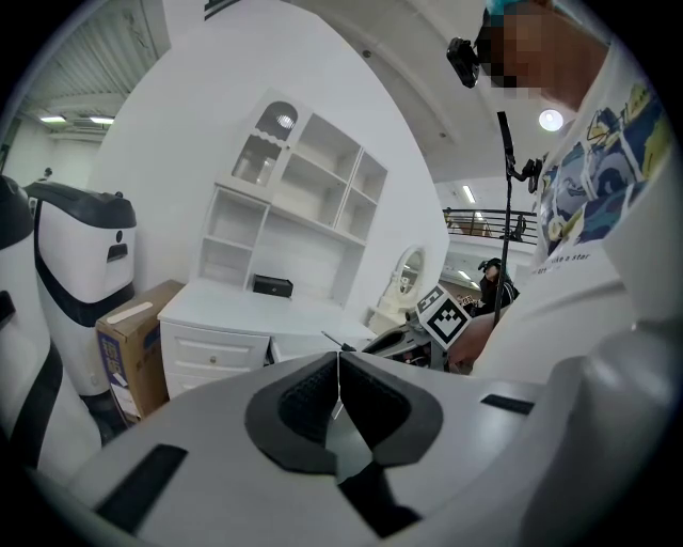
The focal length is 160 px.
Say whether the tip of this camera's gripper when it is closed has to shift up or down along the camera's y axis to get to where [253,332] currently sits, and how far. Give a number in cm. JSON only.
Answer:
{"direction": "down", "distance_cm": 15.5}

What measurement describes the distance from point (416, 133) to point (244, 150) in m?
5.278

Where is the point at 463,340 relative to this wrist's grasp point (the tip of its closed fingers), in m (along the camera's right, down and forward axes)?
(0.189, 0.054, 0.099)

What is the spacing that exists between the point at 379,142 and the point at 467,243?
414.0 cm

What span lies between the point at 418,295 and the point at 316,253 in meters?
1.592

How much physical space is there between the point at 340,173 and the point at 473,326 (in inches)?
45.67

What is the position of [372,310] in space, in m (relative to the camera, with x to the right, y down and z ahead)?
(0.338, 0.385, 1.619)

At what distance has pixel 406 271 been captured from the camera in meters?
1.871

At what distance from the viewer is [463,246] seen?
3.966 metres

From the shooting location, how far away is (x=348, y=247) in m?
1.275

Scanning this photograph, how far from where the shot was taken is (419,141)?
12.180 feet

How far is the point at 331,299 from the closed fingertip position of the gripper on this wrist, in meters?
1.212

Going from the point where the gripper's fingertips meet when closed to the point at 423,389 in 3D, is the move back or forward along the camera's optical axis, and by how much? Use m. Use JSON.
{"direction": "back", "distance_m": 0.052}

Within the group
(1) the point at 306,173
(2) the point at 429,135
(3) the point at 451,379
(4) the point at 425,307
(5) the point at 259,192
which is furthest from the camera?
(2) the point at 429,135

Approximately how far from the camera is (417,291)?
2016 millimetres

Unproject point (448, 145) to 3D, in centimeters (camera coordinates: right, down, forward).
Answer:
(316.1, -371.4, 342.8)

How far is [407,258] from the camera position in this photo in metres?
1.731

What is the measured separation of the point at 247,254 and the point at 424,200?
197.2 cm

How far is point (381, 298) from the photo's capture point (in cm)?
170.1

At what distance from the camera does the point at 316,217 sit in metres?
1.118

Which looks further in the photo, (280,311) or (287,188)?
(287,188)

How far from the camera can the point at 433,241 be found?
205.7cm

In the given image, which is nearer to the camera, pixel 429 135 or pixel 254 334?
pixel 254 334

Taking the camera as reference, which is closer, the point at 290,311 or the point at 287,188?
the point at 290,311

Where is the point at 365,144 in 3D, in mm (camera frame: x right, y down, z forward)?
(213, -1082, 1138)

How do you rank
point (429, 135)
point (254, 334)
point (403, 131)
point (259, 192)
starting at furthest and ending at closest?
point (429, 135) → point (403, 131) → point (259, 192) → point (254, 334)

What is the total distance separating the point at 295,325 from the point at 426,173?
219.0 centimetres
